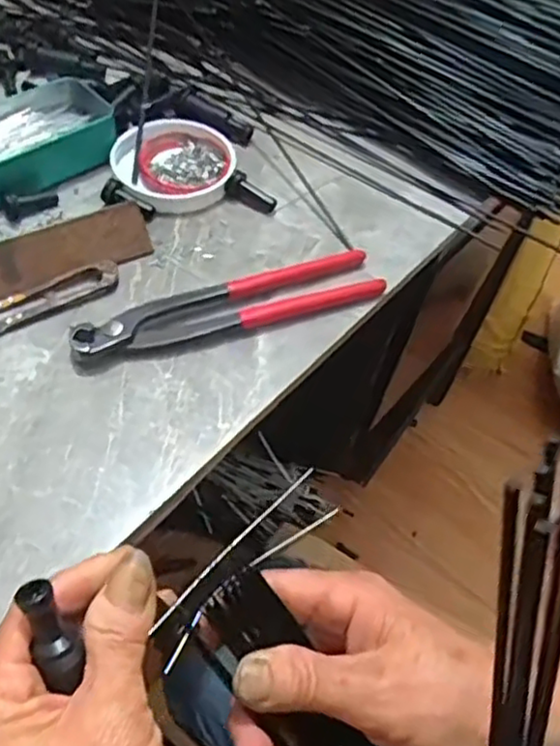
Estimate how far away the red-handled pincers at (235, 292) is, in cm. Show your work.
Edges: (69, 345), (362, 251)
Real span ≈ 18.8 cm
Span in the image = √((362 - 69)² + (345 - 251)²) = 308 px
Focal length ≈ 690 px
Depth = focal length · real span / span in the image = 690 · 18.8 / 308 = 42.1 cm
